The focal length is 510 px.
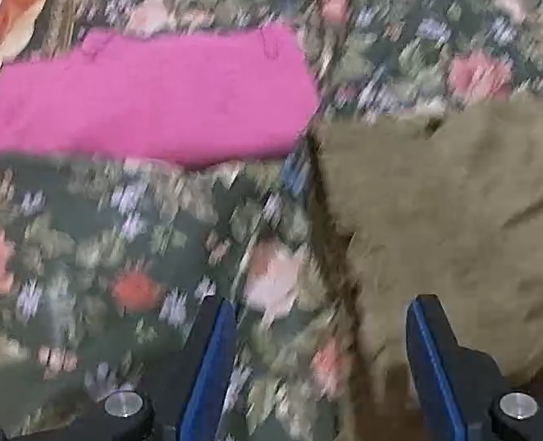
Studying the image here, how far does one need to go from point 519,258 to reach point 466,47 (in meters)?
0.259

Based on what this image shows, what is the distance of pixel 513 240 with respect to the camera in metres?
0.205

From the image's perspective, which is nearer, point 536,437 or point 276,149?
point 536,437

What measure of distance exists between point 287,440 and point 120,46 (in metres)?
0.344

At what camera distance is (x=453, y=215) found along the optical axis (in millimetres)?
223

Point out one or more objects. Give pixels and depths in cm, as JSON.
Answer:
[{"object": "bed", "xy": [91, 279], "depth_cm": 23.7}]

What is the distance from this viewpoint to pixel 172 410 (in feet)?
0.266

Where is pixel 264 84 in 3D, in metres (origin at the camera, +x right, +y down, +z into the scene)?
(-0.006, -0.101, 0.367)

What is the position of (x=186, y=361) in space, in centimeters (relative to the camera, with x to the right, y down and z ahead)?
(-1.7, 2.7, 9.4)

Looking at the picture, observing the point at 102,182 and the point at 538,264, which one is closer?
the point at 538,264

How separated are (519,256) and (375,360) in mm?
86

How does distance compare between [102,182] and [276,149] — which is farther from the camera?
[276,149]

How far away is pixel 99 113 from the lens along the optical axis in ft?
1.087

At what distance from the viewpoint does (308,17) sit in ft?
1.484

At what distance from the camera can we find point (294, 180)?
0.988 feet

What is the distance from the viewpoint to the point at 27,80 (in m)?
0.386

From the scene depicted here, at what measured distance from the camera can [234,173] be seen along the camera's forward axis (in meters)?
0.302

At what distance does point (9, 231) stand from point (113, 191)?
0.209ft
